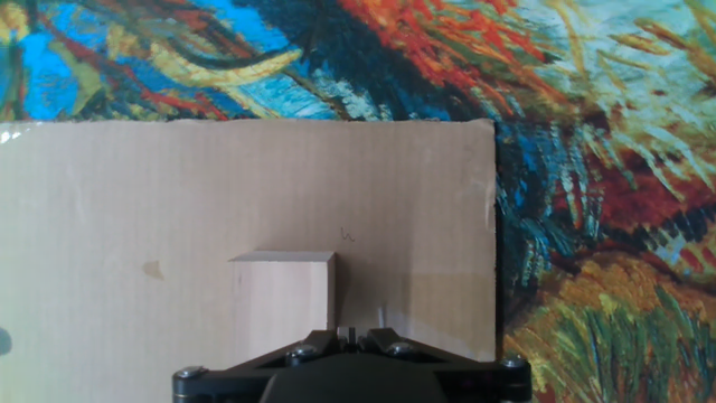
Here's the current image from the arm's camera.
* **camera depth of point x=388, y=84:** 35.0 cm
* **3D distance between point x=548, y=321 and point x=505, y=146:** 12.5 cm
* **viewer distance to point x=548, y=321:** 35.0 cm
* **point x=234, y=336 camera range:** 29.0 cm
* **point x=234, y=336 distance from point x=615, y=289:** 25.5 cm
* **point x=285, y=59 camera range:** 35.1 cm
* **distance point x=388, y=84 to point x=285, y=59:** 7.4 cm
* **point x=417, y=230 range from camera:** 34.4 cm
